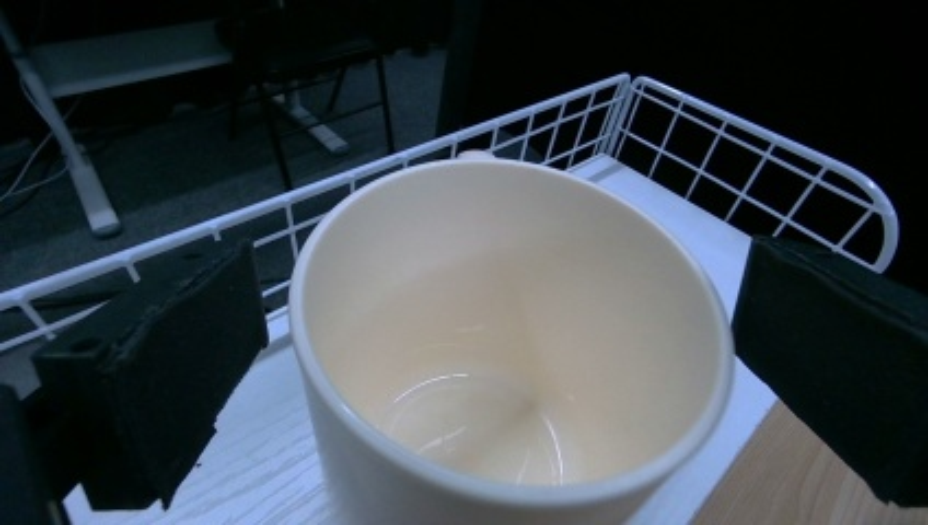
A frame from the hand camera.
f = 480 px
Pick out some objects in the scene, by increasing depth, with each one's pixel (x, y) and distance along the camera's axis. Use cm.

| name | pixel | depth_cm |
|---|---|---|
| white desk | [261, 464] | 14.7 |
| white desk | [53, 71] | 140.0 |
| black chair | [279, 49] | 148.2 |

